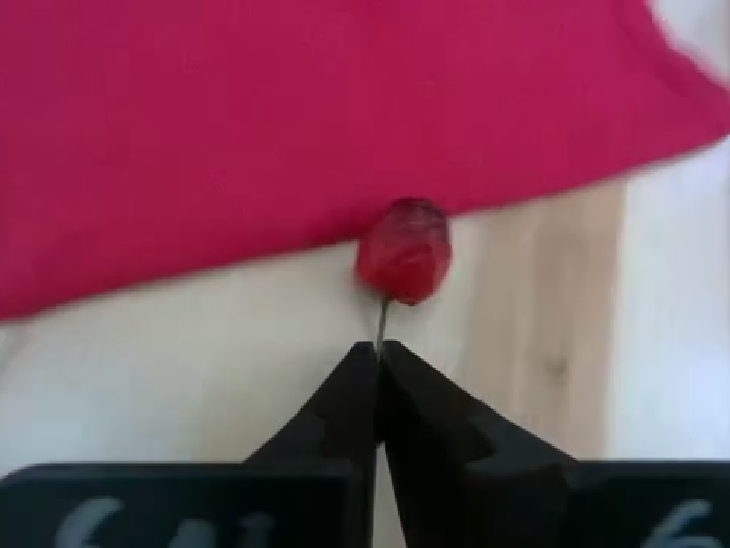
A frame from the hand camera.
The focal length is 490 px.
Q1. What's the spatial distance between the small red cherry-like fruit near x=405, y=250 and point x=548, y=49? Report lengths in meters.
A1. 0.085 metres.

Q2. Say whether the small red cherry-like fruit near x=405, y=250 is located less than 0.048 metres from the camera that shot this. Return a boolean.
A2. False

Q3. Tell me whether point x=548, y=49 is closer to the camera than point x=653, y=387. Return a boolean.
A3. False

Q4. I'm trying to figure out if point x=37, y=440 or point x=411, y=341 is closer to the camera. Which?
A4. Point x=37, y=440.

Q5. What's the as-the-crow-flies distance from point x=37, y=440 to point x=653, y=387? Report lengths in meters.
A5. 0.131 metres.

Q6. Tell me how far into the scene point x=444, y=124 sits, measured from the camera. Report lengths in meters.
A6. 0.128 metres.

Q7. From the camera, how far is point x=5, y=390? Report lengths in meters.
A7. 0.087 metres.

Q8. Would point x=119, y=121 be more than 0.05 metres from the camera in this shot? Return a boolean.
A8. True

